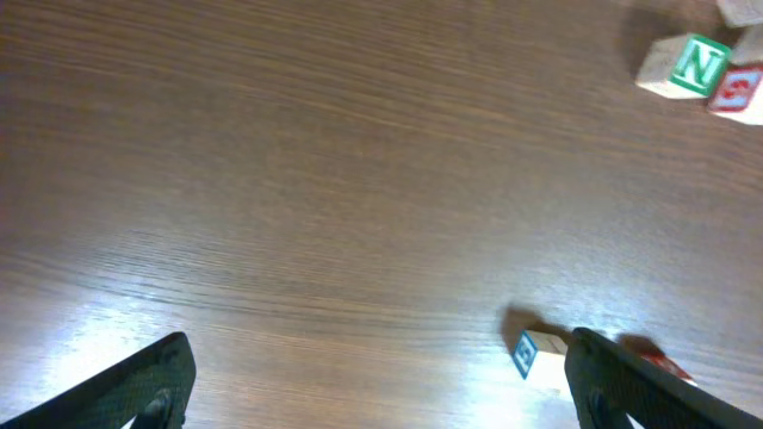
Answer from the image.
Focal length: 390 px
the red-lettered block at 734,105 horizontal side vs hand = right
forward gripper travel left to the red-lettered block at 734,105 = 189 mm
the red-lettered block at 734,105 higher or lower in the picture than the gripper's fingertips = higher
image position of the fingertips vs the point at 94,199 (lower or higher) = lower
